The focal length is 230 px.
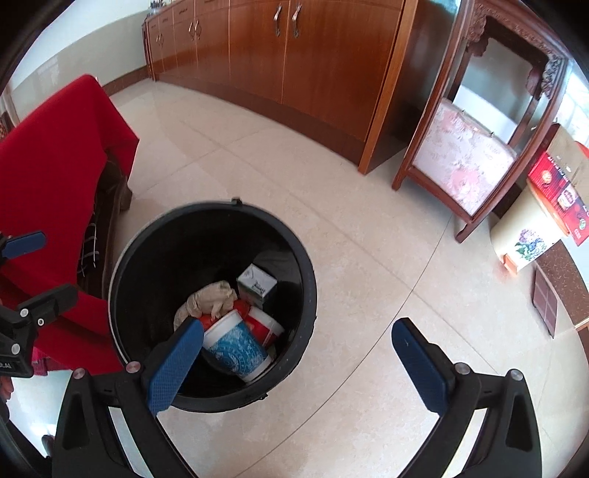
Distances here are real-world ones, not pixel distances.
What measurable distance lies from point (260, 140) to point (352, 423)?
90.8 cm

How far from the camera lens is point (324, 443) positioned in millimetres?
317

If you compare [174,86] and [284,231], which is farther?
[174,86]

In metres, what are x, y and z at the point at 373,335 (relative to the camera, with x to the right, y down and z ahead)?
(0.164, 0.174, 0.444)

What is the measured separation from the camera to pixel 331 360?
1.349ft

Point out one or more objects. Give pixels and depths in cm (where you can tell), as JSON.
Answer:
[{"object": "carton", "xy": [561, 195]}, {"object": "trash bin", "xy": [307, 294], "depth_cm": 22.5}, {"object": "beige paper", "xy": [208, 300], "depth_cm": 30.7}, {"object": "red-and-white cup", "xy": [265, 327], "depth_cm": 32.7}, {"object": "blue-patterned cup", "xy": [237, 348], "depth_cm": 26.2}]

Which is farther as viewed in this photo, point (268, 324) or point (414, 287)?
point (414, 287)

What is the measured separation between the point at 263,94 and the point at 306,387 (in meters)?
1.022

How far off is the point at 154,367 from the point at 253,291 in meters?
0.276

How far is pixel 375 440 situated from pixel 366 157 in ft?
2.514

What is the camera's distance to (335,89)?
0.557 metres

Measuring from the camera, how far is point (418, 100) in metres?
0.605

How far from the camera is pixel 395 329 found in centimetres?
9.9

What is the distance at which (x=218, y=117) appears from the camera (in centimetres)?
87.5

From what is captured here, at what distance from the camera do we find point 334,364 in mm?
408

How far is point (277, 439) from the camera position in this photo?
1.044 ft

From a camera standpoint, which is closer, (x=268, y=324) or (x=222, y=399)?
(x=222, y=399)

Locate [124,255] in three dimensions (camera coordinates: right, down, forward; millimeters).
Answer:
(-214, 2, 222)
